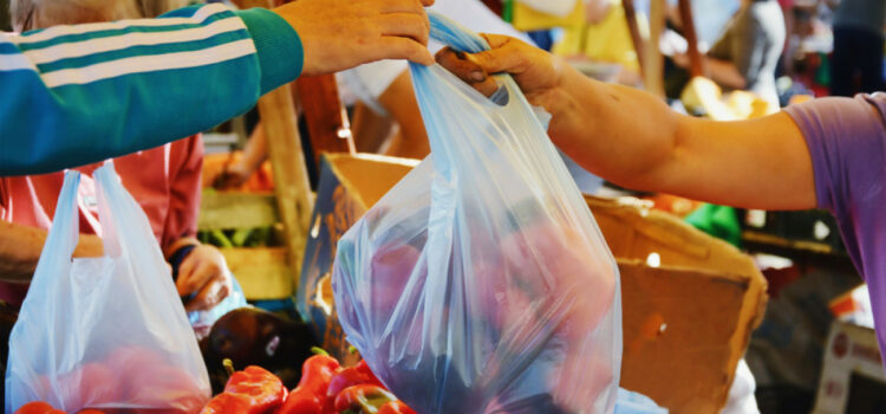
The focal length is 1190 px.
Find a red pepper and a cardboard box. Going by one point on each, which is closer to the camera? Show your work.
Red pepper: pixel (352, 379), depth ≈ 145.6 cm
Cardboard box: pixel (333, 222), depth ≈ 179.1 cm
Comparison: 145.6 < 179.1
Closer: red pepper
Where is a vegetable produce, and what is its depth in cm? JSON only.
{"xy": [256, 344], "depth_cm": 164.1}
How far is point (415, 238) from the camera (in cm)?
129.2
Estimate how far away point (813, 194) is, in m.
1.516
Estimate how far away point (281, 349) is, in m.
1.676
